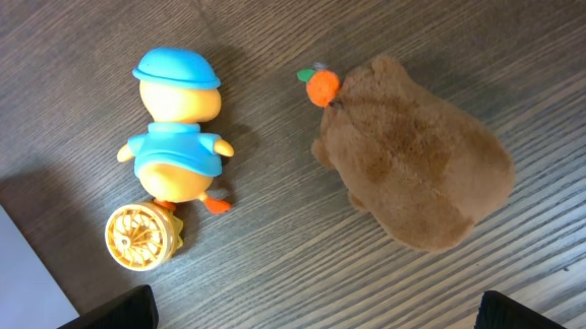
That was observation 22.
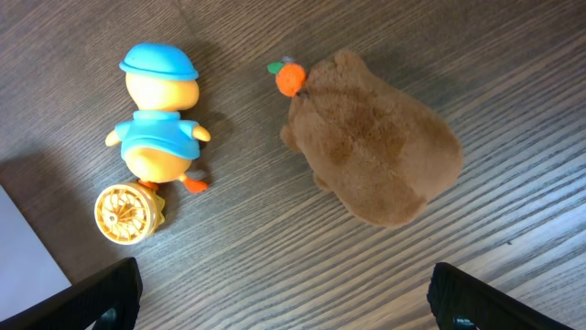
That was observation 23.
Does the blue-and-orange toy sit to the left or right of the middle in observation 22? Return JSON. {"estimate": "left"}
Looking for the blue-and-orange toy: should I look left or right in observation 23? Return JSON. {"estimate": "left"}
